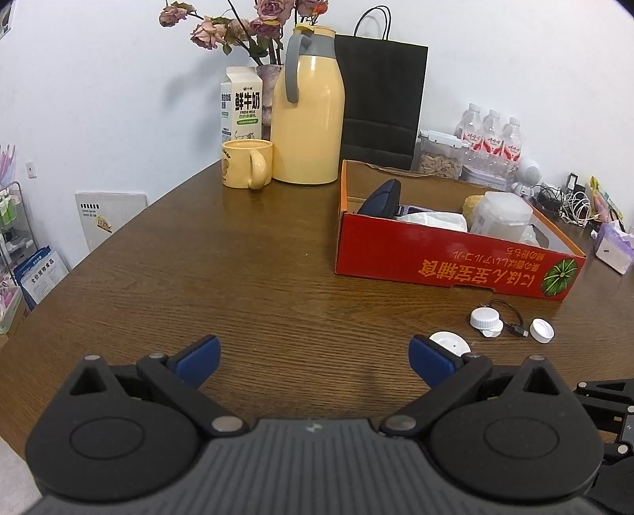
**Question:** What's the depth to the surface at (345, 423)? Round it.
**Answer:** about 6 cm

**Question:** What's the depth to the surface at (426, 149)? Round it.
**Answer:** about 59 cm

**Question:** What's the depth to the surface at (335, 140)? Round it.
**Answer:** about 53 cm

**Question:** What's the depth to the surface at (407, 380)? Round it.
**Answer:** about 20 cm

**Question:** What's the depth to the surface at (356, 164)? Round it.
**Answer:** about 45 cm

